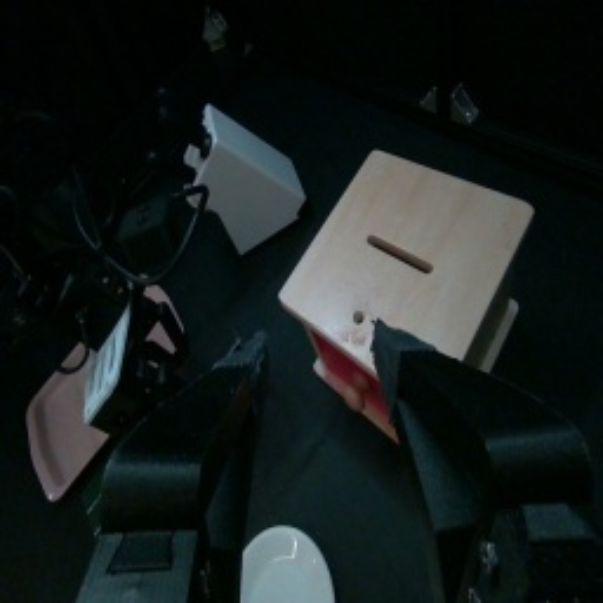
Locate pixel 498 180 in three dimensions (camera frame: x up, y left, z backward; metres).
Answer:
(0.124, -0.269, -0.507)

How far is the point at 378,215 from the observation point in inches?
14.34

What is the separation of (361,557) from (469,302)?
0.690 feet

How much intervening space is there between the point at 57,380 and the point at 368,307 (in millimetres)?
543

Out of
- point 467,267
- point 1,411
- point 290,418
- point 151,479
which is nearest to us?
point 151,479

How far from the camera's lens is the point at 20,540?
488 mm

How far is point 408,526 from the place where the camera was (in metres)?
0.355

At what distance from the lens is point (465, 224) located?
32.5 cm

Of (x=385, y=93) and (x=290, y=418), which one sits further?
(x=385, y=93)

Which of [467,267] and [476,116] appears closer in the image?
[467,267]

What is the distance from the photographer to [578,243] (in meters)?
0.430

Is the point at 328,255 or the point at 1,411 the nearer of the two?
the point at 328,255

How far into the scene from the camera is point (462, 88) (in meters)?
0.543

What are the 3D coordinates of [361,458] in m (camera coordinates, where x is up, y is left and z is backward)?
(-0.128, -0.063, -0.398)

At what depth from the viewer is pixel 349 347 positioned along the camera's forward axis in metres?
0.312

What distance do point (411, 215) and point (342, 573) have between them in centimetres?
26.6

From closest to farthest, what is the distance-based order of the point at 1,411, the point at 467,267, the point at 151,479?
the point at 151,479 < the point at 467,267 < the point at 1,411

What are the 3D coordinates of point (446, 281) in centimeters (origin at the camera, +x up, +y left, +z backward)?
(1.1, -11.9, -30.7)

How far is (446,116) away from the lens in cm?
56.8

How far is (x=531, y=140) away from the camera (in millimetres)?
499

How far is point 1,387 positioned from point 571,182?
3.043 ft

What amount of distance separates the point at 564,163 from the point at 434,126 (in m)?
0.185

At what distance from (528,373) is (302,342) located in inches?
10.18
